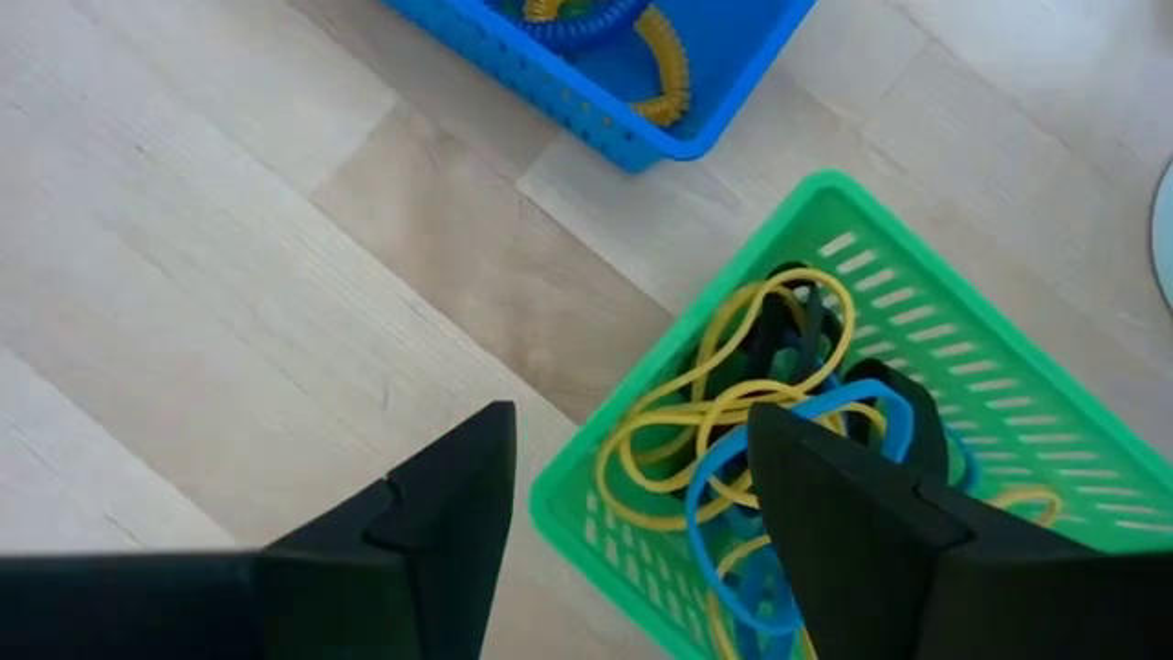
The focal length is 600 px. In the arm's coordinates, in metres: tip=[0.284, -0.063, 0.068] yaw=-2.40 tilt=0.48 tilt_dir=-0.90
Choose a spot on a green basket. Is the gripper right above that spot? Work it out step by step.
Green basket: pixel (1045, 437)
Where the gripper would land: (626, 423)
Offset right in the picture ≈ 0.116 m
Offset up in the picture ≈ -0.005 m
Picture right, in the arm's axes = (cos(yaw), sin(yaw)) = (cos(-2.40), sin(-2.40)) = (-0.737, -0.675)
Picture up, in the arm's axes = (-sin(yaw), cos(yaw)) = (0.675, -0.737)
Move = offset right · picture right + offset up · picture up = 0.116 · (-0.737, -0.675) + (-0.005) · (0.675, -0.737) = (-0.089, -0.075) m
Goal = tip + move = (0.284, -0.063) + (-0.089, -0.075) = (0.195, -0.138) m
Distance to move = √((-0.089)² + (-0.075)²) = 0.116 m
Lined up (within 0.02 m)? 0.116 ≥ 0.02, so no
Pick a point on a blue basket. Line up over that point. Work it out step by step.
Blue basket: pixel (583, 85)
Where the gripper would land: (626, 423)
Offset right in the picture ≈ -0.011 m
Offset up in the picture ≈ 0.082 m
Picture right, in the arm's axes = (cos(yaw), sin(yaw)) = (cos(-2.40), sin(-2.40)) = (-0.737, -0.675)
Picture up, in the arm's axes = (-sin(yaw), cos(yaw)) = (0.675, -0.737)
Move = offset right · picture right + offset up · picture up = -0.011 · (-0.737, -0.675) + 0.082 · (0.675, -0.737) = (0.063, -0.053) m
Goal = tip + move = (0.284, -0.063) + (0.063, -0.053) = (0.347, -0.116) m
Distance to move = √(0.063² + (-0.053)²) = 0.082 m
Lined up to begin with (within 0.02 m)? 0.082 ≥ 0.02, so no
